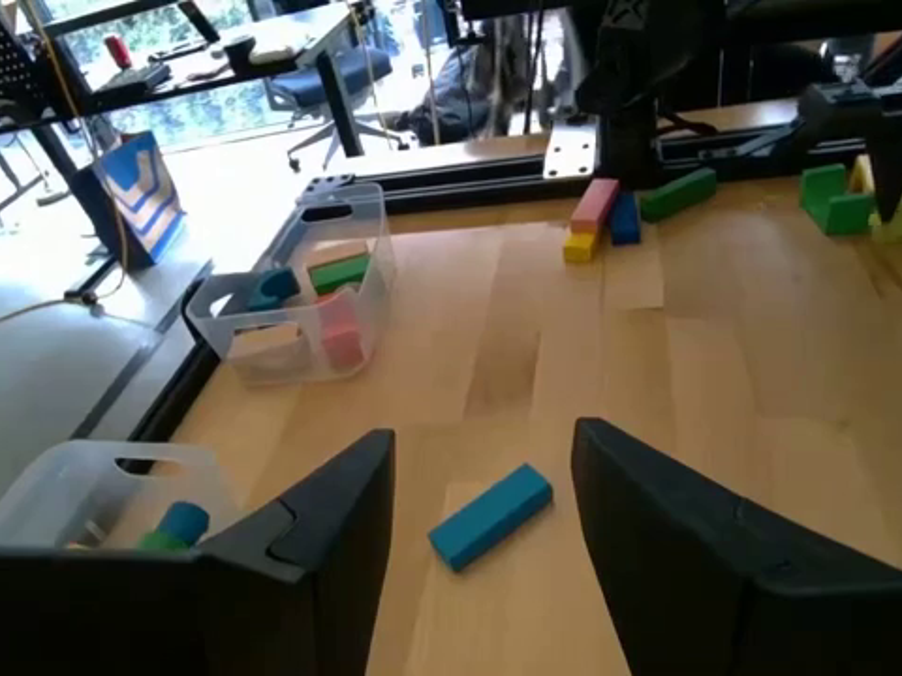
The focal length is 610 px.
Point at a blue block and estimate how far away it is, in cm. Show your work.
Location: (493, 515)
Opposite edges: (440, 555), (544, 478)
Size in pixels = √((544 − 440)² + (555 − 478)²) = 129 px
Physical size ≈ 7.6 cm
Depth = focal length × physical size ÷ size in pixels = 610 × 7.6 ÷ 129 = 35.9 cm
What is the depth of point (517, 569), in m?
0.339
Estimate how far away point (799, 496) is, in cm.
33.0
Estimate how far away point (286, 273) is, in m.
0.595
